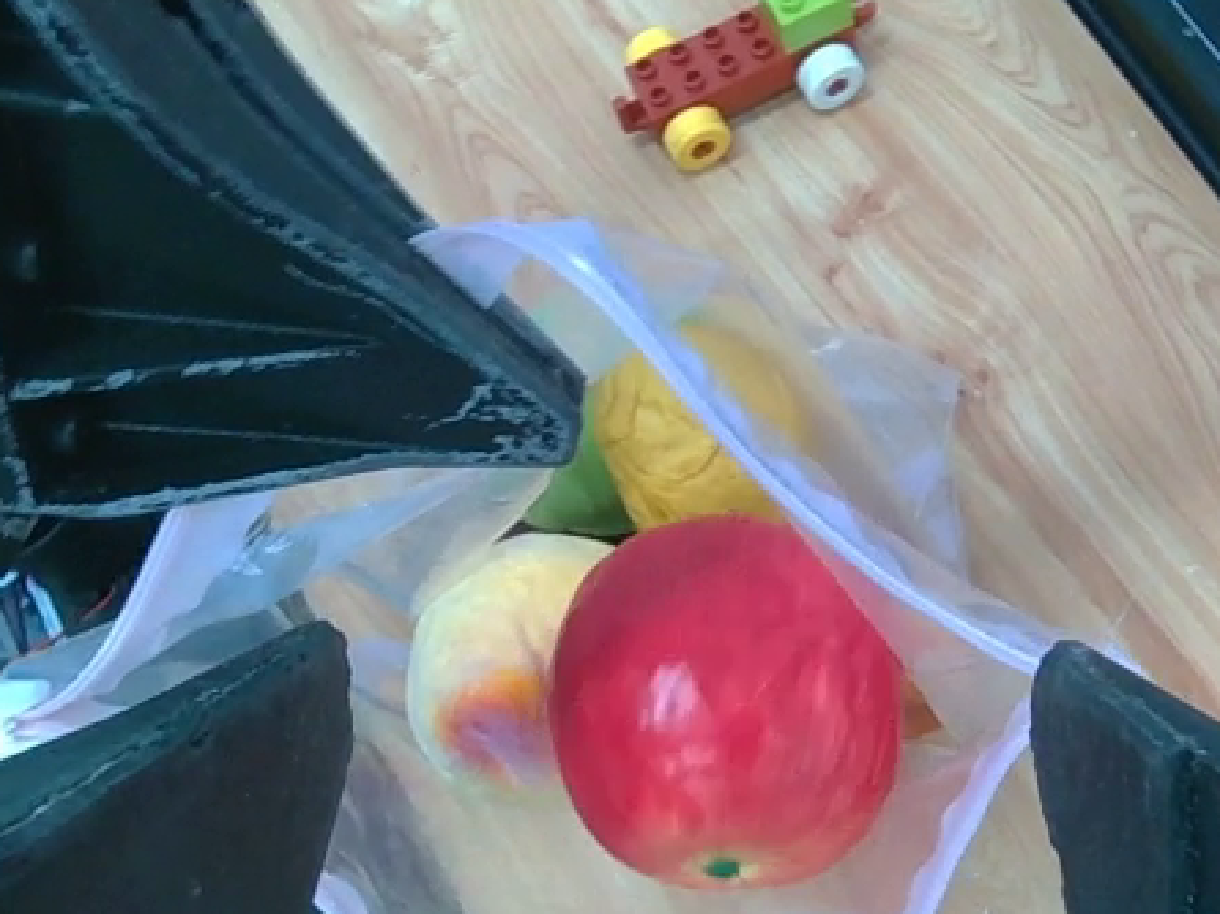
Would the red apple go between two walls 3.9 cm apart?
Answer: no
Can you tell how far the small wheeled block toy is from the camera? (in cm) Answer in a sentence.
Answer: The small wheeled block toy lies at roughly 49.5 cm from the camera.
